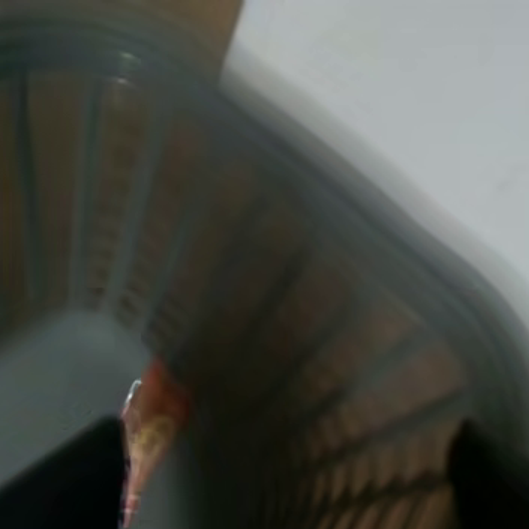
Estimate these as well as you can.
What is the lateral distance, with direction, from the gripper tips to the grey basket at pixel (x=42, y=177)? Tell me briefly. Around 13.5 centimeters left.
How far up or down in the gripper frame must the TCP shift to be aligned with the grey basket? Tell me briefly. 0.1 centimeters up.
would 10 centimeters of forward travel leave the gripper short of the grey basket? yes
